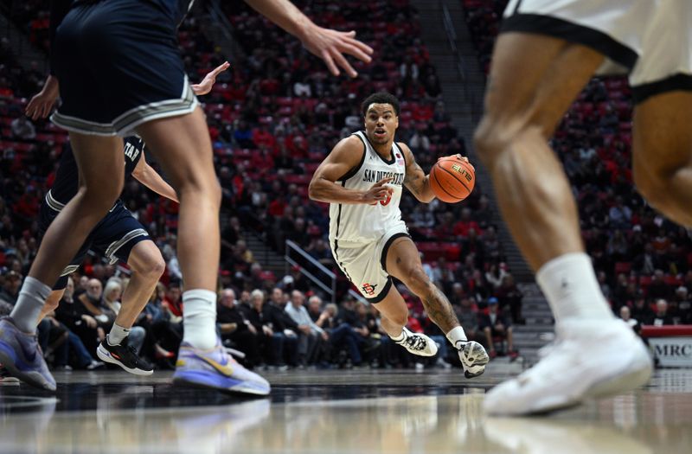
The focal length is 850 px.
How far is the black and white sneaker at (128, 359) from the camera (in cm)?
568.4
